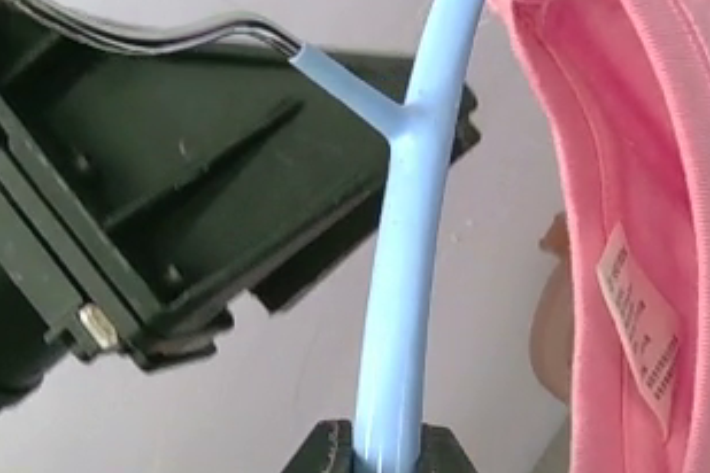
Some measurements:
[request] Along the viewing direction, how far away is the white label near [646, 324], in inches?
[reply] 7.7in
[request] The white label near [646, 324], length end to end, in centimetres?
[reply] 3.7cm
